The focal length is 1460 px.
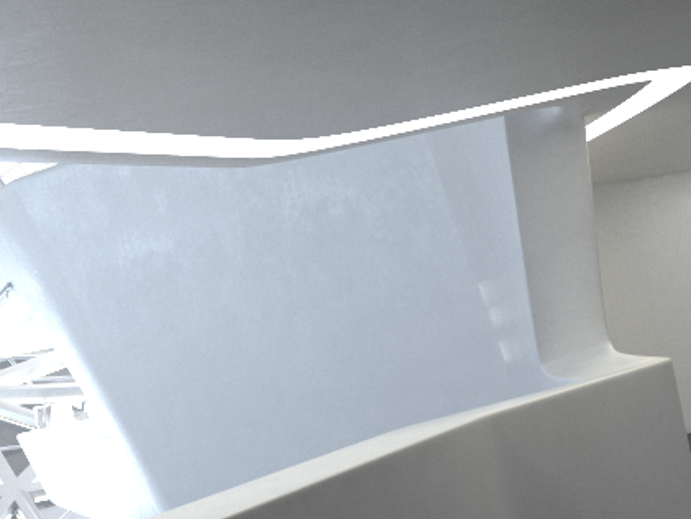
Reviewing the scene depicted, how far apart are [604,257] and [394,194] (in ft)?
17.1

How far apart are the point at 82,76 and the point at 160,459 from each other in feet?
49.3

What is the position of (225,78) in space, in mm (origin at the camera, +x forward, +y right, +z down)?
(7249, -574, -878)

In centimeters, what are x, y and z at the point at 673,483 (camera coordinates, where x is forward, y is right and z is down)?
(1156, 266, 182)

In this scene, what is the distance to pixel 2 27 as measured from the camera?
18.2ft

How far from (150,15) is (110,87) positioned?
3.84ft

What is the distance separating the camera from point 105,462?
2487 centimetres

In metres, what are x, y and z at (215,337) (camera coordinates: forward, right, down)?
(19.80, -1.72, 1.06)

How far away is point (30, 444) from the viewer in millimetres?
35969

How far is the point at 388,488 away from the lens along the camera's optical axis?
883 centimetres

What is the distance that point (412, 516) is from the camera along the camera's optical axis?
9052mm

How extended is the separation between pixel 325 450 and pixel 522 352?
4471 millimetres

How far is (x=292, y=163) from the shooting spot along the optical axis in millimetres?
18263

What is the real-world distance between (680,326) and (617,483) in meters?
10.6

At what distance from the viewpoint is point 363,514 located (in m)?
8.49

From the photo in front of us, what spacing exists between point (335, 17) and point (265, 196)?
12.2 m

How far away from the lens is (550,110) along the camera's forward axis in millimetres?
12098

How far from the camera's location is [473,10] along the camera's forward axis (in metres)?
7.05
